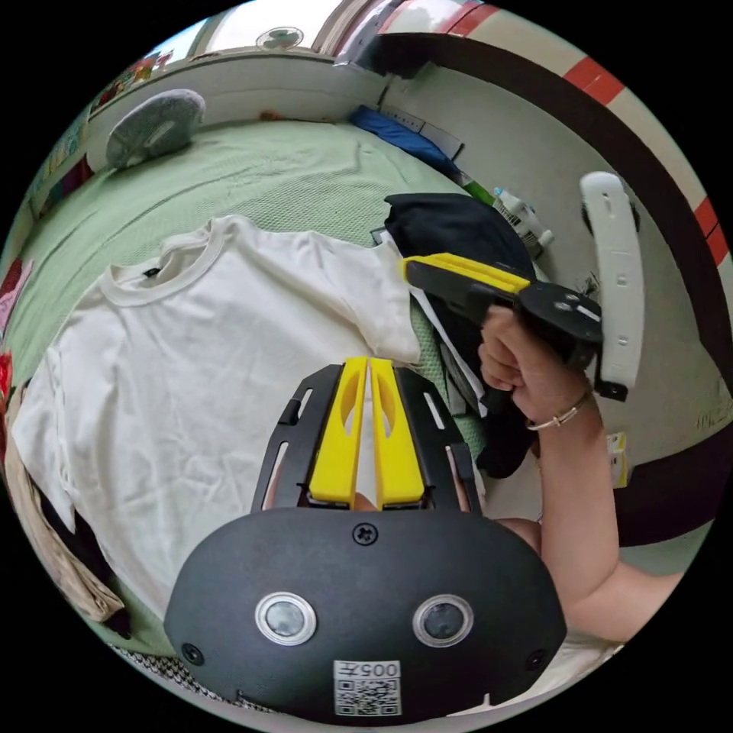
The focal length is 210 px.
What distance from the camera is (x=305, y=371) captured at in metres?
0.265

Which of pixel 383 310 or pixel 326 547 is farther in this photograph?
pixel 383 310

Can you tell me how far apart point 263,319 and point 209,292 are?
0.099 m

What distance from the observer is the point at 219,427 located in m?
0.213

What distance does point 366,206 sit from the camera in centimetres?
43.2

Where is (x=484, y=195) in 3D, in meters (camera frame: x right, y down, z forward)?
(0.679, -1.054, 0.908)

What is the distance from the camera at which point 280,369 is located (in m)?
0.256

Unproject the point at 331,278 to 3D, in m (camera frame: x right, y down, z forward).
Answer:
(-0.060, -0.148, 0.316)

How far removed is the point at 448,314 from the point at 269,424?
281 mm

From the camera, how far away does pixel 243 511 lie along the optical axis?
0.193m

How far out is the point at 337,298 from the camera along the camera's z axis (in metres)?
0.302

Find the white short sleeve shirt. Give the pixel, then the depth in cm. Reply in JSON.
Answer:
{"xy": [191, 366], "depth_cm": 21.6}

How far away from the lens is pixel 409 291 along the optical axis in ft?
1.135

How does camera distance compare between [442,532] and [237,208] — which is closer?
[442,532]

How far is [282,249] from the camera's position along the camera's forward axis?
31.2cm

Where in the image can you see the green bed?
[291,177]

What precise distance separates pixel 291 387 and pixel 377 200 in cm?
52.9

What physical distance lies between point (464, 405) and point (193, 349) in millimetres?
403
